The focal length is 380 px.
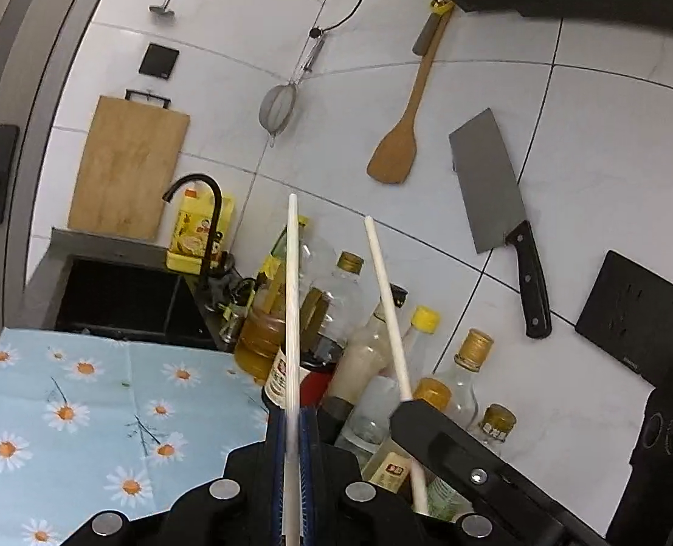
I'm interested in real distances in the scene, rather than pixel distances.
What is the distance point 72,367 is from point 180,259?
0.555 metres

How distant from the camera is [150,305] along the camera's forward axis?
911 millimetres

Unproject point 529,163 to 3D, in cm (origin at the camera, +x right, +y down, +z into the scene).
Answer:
(23.1, -13.6, 39.3)

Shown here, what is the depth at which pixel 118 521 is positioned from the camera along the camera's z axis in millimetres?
52

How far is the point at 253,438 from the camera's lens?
0.453m

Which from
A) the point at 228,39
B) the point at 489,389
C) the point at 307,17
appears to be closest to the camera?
the point at 489,389

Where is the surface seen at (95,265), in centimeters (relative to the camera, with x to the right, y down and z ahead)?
(-59.1, -3.7, 79.5)

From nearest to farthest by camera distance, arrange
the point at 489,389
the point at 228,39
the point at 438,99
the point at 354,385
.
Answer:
the point at 489,389 < the point at 354,385 < the point at 438,99 < the point at 228,39

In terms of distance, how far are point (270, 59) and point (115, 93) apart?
428 millimetres

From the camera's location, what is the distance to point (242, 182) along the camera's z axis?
1.033 m

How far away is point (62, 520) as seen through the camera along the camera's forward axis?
21.1 centimetres

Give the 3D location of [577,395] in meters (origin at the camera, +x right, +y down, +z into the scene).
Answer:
(0.243, 0.109, 0.301)

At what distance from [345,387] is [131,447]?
28.0 centimetres

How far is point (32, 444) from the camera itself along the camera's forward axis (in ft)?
0.875

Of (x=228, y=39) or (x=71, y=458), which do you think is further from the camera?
(x=228, y=39)

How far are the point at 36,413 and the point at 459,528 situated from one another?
18.02 inches

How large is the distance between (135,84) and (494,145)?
0.848 m

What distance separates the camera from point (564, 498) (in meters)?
0.274

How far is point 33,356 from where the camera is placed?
390mm

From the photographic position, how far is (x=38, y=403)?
0.323 m

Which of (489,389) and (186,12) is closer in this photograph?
(489,389)

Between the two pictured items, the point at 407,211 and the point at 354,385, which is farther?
the point at 407,211

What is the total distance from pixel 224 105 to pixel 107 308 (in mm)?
624
